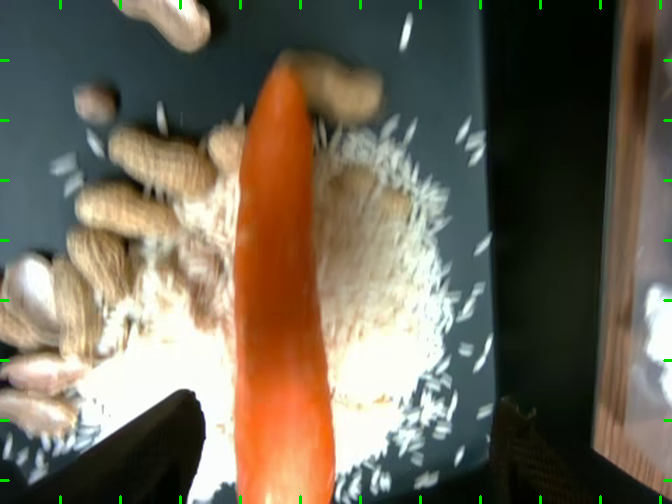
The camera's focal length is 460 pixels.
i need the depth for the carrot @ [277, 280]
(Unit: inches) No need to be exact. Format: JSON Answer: {"answer_in": 4}
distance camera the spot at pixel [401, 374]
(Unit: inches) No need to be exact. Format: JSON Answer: {"answer_in": 6}
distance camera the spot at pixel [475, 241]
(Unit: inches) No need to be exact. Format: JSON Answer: {"answer_in": 6}
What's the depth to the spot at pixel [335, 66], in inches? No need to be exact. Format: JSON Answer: {"answer_in": 5}
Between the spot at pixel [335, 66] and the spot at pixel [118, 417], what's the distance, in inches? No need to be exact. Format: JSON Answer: {"answer_in": 5}
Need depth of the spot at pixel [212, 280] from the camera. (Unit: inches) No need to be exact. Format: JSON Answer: {"answer_in": 5}
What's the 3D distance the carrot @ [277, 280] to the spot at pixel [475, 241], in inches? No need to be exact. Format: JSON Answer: {"answer_in": 3}
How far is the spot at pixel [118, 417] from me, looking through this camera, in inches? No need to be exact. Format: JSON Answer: {"answer_in": 6}
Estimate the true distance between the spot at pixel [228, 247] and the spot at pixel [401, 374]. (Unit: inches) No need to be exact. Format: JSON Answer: {"answer_in": 3}
